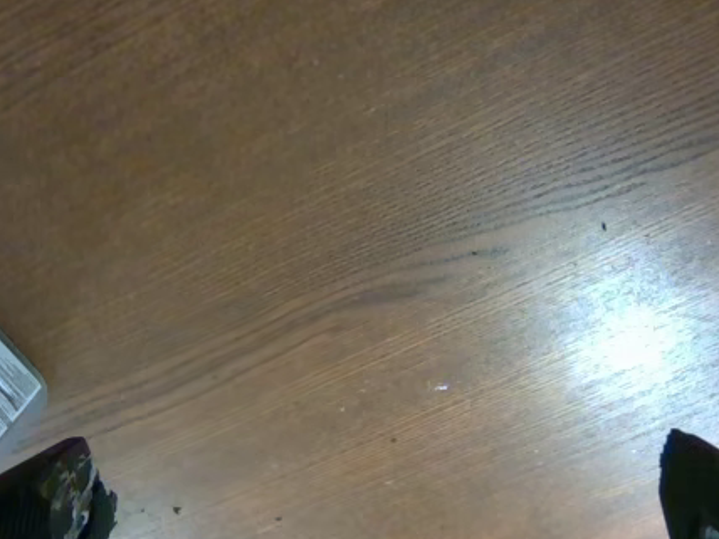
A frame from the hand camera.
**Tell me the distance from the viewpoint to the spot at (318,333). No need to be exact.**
30 cm

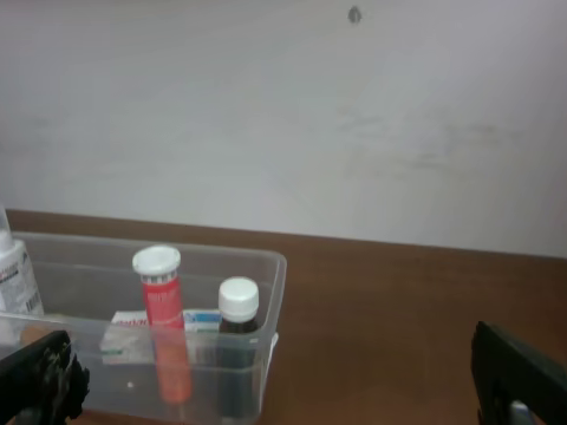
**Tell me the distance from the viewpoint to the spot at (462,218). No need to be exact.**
62 cm

